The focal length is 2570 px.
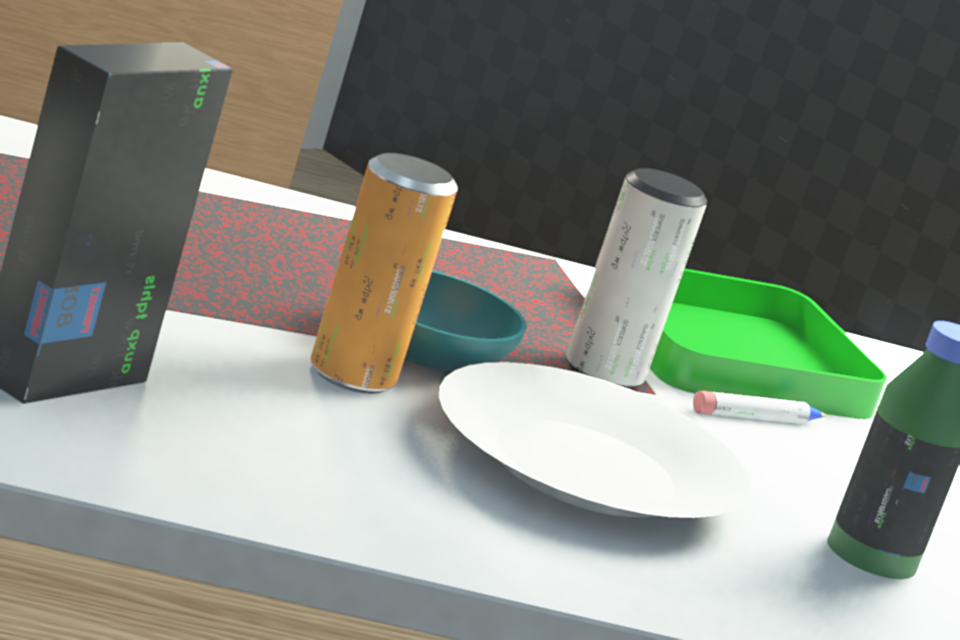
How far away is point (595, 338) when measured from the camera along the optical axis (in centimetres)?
162.0

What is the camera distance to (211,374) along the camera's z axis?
146.1 centimetres

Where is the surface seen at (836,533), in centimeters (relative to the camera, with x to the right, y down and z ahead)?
(20.7, 12.4, 149.2)

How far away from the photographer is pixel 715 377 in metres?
1.669

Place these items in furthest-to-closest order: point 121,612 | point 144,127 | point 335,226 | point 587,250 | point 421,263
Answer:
point 587,250
point 121,612
point 335,226
point 421,263
point 144,127

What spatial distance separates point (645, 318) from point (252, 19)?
4.988 feet

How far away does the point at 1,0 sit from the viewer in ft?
9.870

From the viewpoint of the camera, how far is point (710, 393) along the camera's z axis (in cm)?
163.7

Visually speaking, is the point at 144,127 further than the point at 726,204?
No

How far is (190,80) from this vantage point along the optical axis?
1.338 metres

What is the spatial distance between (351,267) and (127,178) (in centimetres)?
18.7

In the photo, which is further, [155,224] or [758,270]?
[758,270]

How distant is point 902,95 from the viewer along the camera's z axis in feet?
13.224

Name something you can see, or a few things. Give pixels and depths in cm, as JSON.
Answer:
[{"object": "can", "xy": [383, 273], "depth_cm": 147.1}, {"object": "box", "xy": [104, 215], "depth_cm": 133.2}]

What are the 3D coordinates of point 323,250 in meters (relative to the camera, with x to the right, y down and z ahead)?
(-0.104, -0.046, 1.711)

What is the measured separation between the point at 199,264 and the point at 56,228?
30.0 centimetres

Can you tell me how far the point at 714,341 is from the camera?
69.69 inches

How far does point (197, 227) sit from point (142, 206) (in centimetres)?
32.7
